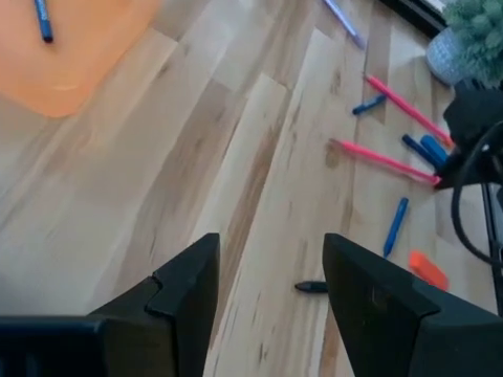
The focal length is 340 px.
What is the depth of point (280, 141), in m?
0.35
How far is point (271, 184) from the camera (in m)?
0.32
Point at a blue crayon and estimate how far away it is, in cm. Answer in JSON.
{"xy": [408, 140], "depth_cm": 44.5}
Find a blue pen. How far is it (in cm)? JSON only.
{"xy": [396, 224], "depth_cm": 36.5}
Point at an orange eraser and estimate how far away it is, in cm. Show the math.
Position in the image: (422, 266)
Edge pixels: (409, 254), (446, 289)
Size in pixels = sqrt((446 - 409)^2 + (289 - 254)^2) = 51 px
Actual size: about 5.5 cm
Distance = focal length * actual size / size in pixels = 340 * 5.5 / 51 = 36.7 cm
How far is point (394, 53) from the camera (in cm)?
54.0
